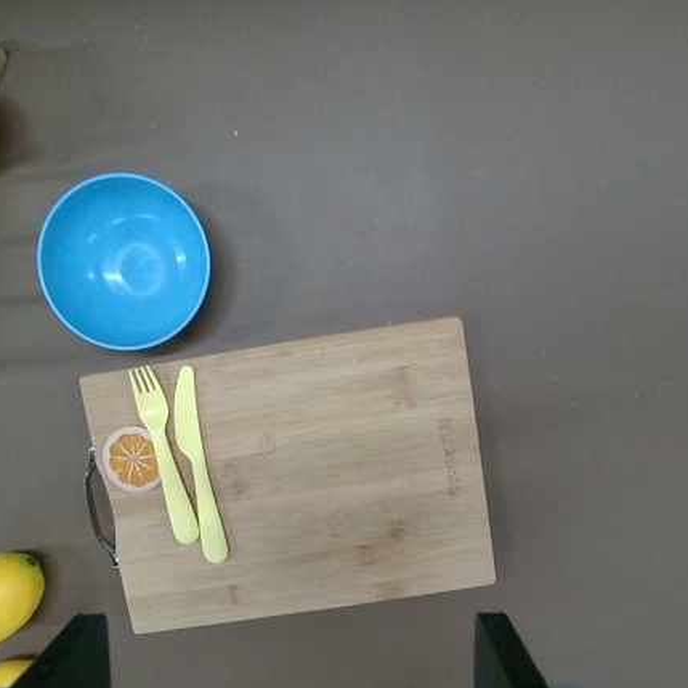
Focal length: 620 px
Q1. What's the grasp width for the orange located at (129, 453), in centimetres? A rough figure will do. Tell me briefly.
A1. A grasp on the orange located at (129, 453) requires a jaw opening of about 5 centimetres.

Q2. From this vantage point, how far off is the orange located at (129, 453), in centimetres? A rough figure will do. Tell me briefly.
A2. The orange located at (129, 453) lies at roughly 53 centimetres from the camera.

